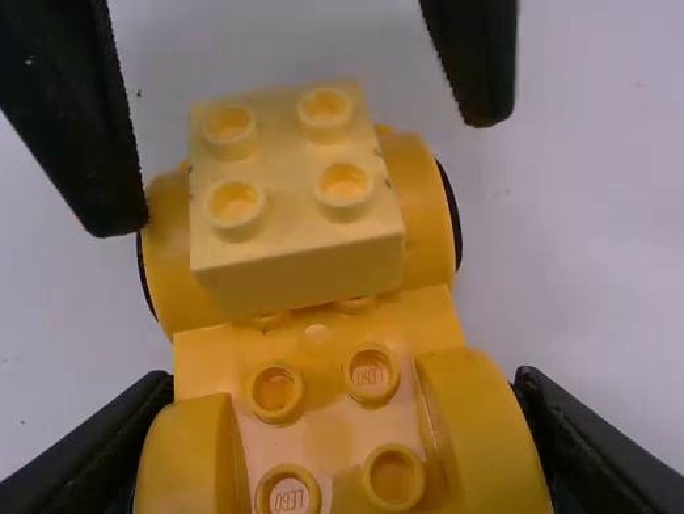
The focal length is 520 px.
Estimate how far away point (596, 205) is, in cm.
12.5
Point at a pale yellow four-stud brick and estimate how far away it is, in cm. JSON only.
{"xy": [298, 269], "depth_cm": 8.0}
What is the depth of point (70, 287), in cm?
12.0
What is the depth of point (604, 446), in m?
0.064
